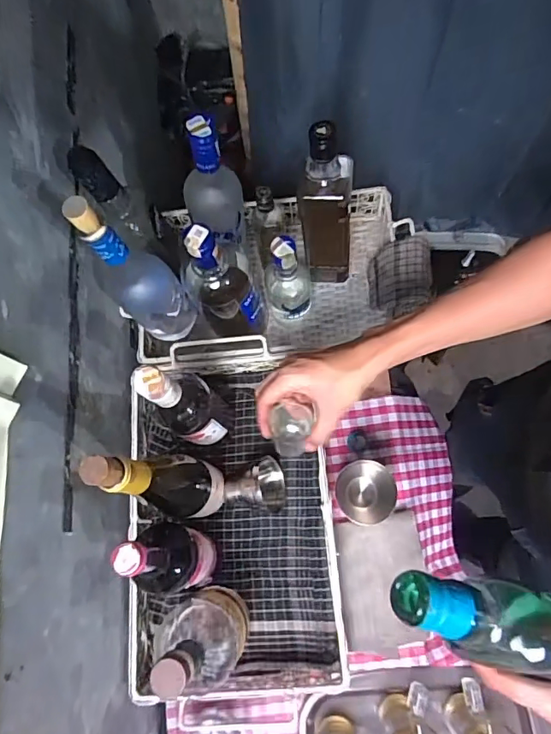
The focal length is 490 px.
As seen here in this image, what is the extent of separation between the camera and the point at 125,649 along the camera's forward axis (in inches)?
23.06

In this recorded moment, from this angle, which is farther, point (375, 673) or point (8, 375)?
point (375, 673)

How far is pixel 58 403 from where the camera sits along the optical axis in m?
0.496

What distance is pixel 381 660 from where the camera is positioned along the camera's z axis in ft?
2.046

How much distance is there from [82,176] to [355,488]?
1.683 feet

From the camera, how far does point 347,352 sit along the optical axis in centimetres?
49.3

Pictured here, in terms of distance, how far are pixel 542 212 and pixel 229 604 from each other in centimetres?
76.4

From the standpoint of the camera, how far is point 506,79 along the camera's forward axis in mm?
632

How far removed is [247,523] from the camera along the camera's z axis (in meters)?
0.677

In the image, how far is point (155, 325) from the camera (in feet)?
2.087

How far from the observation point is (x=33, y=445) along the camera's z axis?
442 millimetres

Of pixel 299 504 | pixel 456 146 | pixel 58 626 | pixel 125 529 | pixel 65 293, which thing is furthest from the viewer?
pixel 456 146

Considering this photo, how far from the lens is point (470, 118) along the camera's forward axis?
0.708 meters

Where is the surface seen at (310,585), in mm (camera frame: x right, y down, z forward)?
(46, 291, 646)

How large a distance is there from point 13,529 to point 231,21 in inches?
26.00

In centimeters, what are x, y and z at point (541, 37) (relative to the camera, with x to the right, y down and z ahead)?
(30.9, -38.4, 56.6)

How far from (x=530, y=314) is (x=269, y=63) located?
49.6 centimetres

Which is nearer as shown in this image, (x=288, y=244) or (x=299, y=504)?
(x=288, y=244)

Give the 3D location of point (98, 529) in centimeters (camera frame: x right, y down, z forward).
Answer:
(-20.3, 18.8, 56.0)

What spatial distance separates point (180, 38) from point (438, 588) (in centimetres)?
118.2

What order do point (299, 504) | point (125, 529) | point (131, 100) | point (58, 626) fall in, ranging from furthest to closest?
point (131, 100) → point (299, 504) → point (125, 529) → point (58, 626)

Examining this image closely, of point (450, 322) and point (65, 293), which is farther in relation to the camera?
point (65, 293)

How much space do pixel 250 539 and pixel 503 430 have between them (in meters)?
0.364
